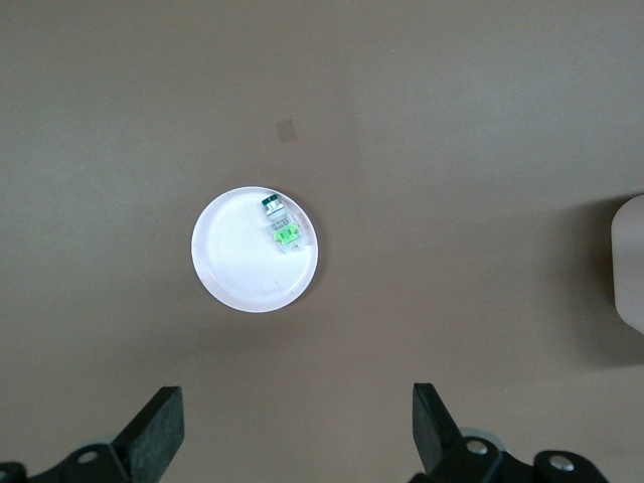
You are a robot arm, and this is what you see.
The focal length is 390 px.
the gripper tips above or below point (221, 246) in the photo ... below
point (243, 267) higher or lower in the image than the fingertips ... higher
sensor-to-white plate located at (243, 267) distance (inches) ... 23.0
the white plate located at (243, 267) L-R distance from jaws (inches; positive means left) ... 4.5
